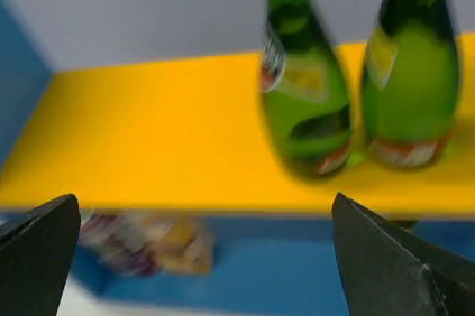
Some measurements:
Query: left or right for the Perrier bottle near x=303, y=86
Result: right
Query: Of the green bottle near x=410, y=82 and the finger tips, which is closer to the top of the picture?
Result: The green bottle near x=410, y=82
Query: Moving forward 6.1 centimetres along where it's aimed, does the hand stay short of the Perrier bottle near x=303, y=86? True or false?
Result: True
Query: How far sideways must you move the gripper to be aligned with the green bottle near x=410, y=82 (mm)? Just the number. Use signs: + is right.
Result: +125
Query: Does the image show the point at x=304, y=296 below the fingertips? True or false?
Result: True
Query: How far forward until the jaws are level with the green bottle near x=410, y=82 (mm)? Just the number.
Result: 132
